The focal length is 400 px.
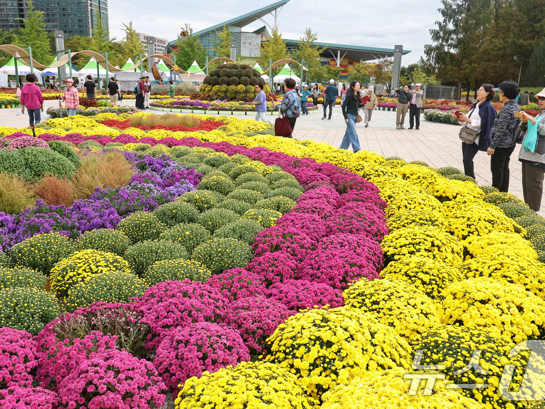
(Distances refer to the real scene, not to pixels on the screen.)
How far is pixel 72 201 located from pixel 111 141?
452cm

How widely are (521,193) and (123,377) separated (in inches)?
358

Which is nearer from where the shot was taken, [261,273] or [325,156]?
[261,273]

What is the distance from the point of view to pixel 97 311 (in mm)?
3011

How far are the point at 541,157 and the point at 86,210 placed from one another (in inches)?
266

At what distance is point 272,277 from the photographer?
392 cm

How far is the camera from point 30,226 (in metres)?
4.76

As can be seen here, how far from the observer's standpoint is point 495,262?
4.01 meters

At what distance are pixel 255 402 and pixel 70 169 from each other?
5.69 metres

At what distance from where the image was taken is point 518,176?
10154 millimetres

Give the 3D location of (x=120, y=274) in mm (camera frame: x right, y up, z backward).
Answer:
(-1404, -642, -3654)

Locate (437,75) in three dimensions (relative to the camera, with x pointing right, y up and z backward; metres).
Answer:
(21.35, 16.78, -51.57)

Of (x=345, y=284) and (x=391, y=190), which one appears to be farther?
(x=391, y=190)

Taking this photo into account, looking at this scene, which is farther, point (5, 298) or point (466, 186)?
point (466, 186)

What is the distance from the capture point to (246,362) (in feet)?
8.44

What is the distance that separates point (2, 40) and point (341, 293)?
8004 centimetres

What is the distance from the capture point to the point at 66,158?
6633mm

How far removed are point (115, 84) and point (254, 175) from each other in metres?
18.7

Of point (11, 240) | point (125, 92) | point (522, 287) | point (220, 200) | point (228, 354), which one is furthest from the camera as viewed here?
point (125, 92)

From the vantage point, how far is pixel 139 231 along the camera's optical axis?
16.3ft

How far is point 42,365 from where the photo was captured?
2589mm

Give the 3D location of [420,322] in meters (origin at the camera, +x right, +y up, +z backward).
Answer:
(1.12, -0.90, -3.01)

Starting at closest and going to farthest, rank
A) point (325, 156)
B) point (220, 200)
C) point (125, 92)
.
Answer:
point (220, 200) < point (325, 156) < point (125, 92)
